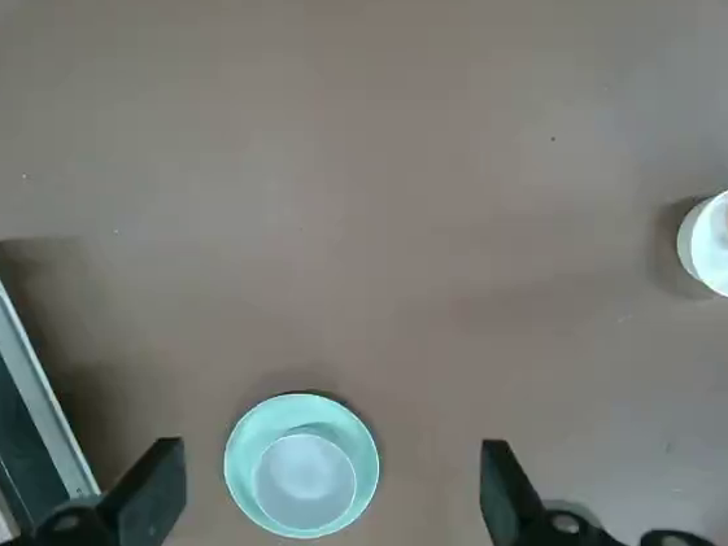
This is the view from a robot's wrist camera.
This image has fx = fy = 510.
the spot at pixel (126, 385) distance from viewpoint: 60.7 cm
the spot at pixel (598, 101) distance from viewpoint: 55.7 cm
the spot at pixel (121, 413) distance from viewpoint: 61.1 cm
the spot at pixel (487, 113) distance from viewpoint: 56.1 cm
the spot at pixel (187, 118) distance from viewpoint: 56.8 cm
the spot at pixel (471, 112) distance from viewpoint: 56.1 cm
